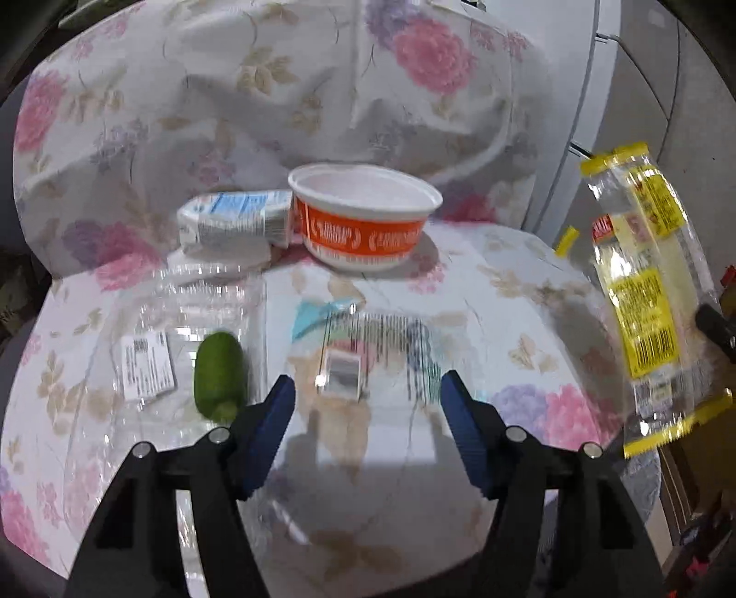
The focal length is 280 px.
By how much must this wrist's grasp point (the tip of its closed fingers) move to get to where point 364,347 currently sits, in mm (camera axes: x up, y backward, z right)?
(8, -72, -2)

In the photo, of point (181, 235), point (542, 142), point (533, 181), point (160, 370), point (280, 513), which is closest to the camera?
point (280, 513)

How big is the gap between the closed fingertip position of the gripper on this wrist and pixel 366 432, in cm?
4.6

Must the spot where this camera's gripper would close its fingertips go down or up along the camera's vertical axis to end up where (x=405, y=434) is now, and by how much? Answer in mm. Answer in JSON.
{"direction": "down", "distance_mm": 41}

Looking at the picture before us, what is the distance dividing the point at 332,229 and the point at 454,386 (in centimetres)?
16.4

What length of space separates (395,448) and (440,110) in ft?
1.15

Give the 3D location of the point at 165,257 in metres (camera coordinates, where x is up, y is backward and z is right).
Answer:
(0.061, -0.267, -0.236)

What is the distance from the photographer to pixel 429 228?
1.190 ft

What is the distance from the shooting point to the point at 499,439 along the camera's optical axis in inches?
2.87

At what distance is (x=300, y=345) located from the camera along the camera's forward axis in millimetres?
196

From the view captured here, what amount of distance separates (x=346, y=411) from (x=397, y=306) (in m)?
0.11

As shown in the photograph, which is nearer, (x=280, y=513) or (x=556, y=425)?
(x=280, y=513)

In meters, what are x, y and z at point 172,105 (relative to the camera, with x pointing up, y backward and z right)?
(0.194, -0.165, -0.184)

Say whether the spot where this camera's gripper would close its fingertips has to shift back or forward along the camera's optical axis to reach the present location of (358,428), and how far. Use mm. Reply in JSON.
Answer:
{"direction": "forward", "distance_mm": 28}

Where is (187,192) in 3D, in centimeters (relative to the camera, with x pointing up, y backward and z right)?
(12.4, -23.6, -18.9)

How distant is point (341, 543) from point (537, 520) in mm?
112

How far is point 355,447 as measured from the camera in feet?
0.49

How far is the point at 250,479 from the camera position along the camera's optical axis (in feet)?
0.21

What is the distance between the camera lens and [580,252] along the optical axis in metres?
0.56

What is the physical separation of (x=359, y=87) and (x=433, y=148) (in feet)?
0.40

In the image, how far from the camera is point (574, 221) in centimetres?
45.7

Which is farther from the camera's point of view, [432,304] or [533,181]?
[533,181]

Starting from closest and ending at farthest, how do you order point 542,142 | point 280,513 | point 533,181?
point 280,513 < point 542,142 < point 533,181

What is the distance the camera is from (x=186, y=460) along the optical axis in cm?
6.3

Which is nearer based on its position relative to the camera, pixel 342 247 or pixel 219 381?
pixel 219 381

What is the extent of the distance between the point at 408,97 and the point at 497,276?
23.1cm

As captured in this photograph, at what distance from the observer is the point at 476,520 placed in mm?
121
